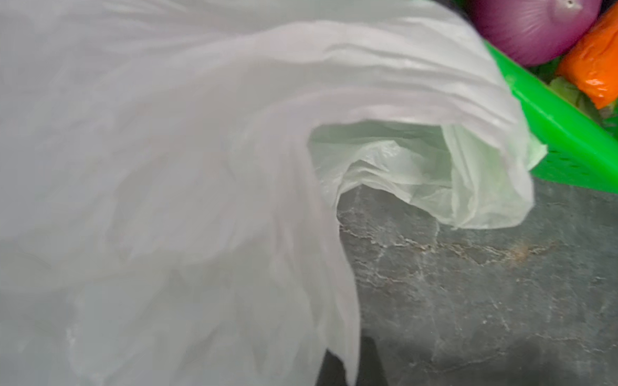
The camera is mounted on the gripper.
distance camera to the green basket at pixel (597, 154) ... 117 mm
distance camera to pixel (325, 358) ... 87 mm
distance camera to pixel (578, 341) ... 231 mm
